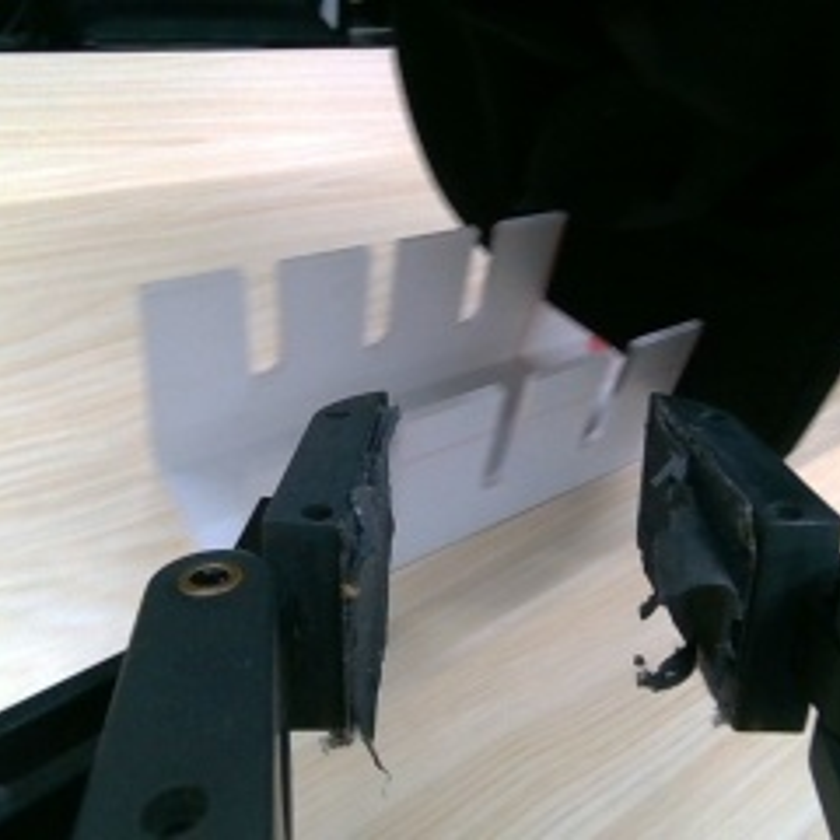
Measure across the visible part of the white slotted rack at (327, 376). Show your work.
Physical size: about 16.4 cm
Edges: (150, 444), (692, 352)
Size in pixels = sqrt((692 - 150)^2 + (444 - 352)^2) = 550 px
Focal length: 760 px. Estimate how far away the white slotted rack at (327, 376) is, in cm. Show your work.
Distance from the camera = focal length * physical size / size in pixels = 760 * 16.4 / 550 = 22.7 cm
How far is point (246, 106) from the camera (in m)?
0.424
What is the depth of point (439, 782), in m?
0.183
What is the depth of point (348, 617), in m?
0.078
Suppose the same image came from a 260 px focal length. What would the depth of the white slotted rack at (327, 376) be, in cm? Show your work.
Distance from the camera = focal length * physical size / size in pixels = 260 * 16.4 / 550 = 7.8 cm
